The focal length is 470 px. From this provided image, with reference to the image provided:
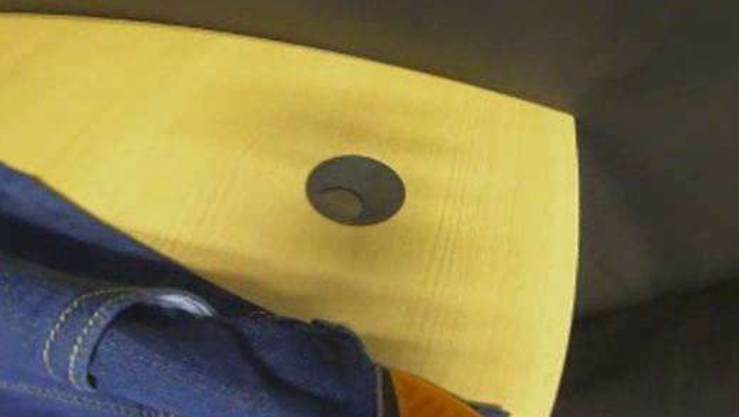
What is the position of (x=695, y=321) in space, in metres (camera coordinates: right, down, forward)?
(0.343, 0.134, 0.374)

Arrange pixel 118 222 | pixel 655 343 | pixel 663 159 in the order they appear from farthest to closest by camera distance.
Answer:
1. pixel 655 343
2. pixel 663 159
3. pixel 118 222

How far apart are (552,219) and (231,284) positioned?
19.8cm

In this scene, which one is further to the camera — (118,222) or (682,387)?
(682,387)

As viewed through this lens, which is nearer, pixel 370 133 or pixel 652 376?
pixel 370 133

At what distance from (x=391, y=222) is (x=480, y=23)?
143 millimetres

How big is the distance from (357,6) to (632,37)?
16.5 cm

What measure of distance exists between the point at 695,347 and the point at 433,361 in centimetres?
34.4

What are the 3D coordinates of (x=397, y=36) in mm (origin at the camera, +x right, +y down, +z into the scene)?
(19, -123, 270)

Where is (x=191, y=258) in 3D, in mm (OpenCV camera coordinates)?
(-90, 29, 216)

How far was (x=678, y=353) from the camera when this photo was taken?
1.250 feet

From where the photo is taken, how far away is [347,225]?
244mm

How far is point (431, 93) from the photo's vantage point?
29.7 cm

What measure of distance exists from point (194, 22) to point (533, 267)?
292mm

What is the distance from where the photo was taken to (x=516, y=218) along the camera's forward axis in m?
0.27

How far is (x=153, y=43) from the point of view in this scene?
0.884 ft

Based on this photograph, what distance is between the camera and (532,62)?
26.3 centimetres

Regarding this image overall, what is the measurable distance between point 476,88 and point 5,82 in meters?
0.34

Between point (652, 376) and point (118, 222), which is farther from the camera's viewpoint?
point (652, 376)

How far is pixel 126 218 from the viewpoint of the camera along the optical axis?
215 millimetres

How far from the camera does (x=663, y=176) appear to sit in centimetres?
31.2

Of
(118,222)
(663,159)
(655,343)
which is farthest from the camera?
(655,343)

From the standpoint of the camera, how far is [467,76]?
0.962 ft
